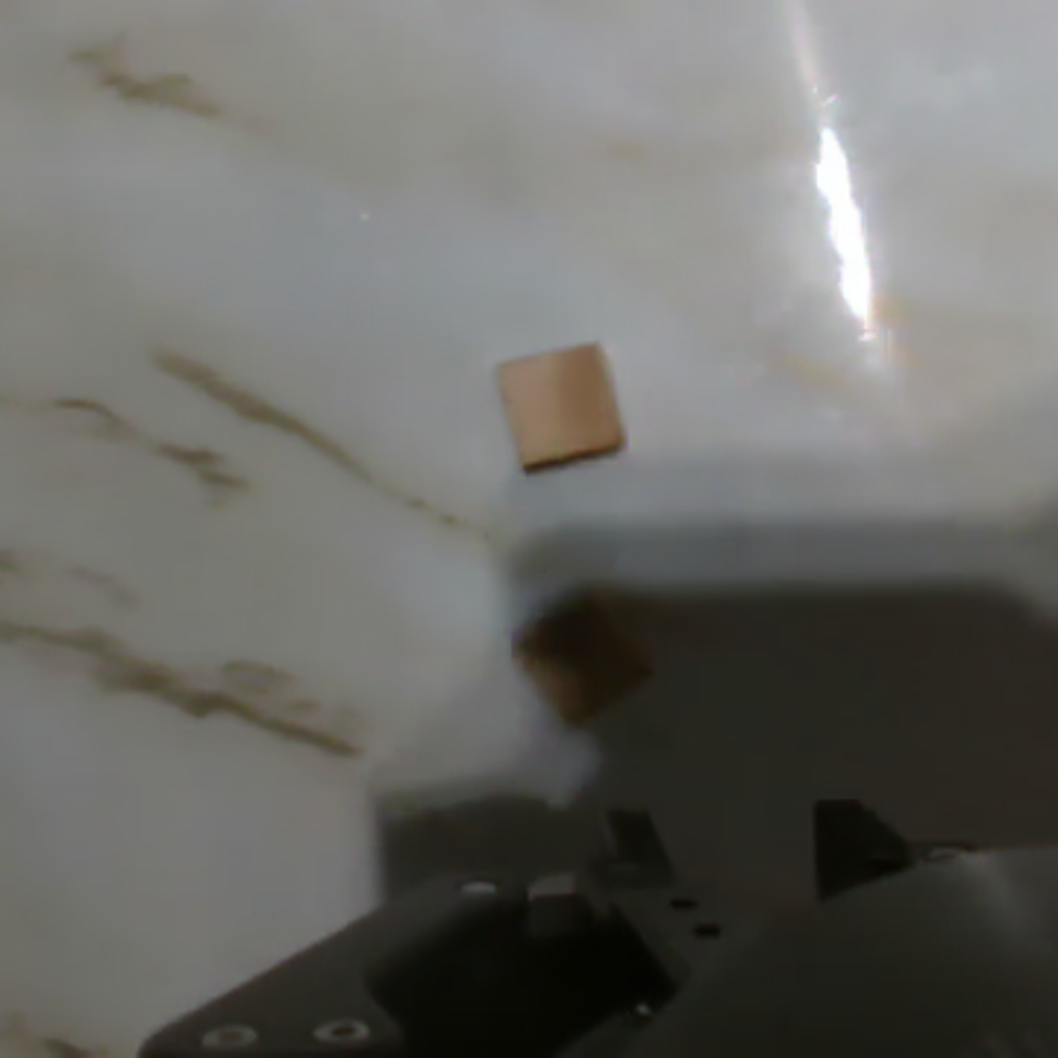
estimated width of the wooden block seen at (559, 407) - 0.8 inches
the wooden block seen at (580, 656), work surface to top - 0.8 inches
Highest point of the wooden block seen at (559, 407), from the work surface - 0.8 inches
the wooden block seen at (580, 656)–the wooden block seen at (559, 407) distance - 1.8 inches
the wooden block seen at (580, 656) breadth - 0.8 inches
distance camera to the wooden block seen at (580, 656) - 9.8 inches
